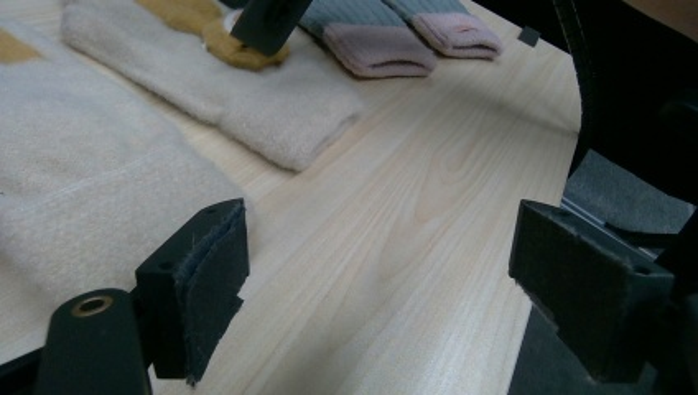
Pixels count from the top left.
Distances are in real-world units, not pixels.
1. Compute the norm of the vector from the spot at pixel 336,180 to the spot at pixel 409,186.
about 4 centimeters
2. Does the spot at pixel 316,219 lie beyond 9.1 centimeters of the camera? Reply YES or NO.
YES
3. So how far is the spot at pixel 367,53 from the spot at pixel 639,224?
about 150 centimeters
